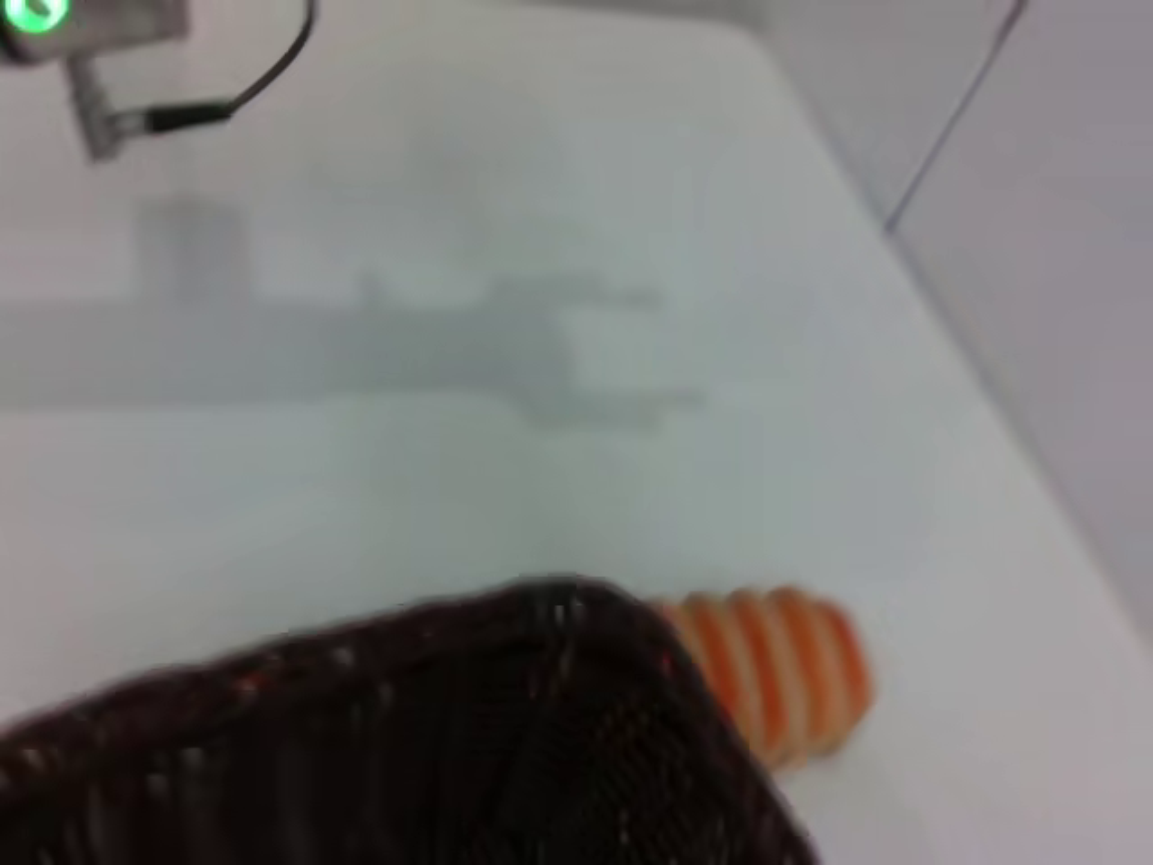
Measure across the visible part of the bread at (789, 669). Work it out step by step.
Physical size ≈ 6.2 cm
Endpoints: (739, 591), (839, 745)
Size in the image = √((839 − 739)² + (745 − 591)²) = 184 px
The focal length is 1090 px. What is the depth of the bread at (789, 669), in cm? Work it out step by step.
Distance from the camera = focal length × physical size ÷ size in the image = 1090 × 6.2 ÷ 184 = 36.7 cm
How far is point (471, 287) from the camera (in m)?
0.511
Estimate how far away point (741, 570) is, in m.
0.444
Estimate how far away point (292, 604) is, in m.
0.381
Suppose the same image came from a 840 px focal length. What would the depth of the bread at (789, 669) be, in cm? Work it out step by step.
Distance from the camera = focal length × physical size ÷ size in the image = 840 × 6.2 ÷ 184 = 28.3 cm
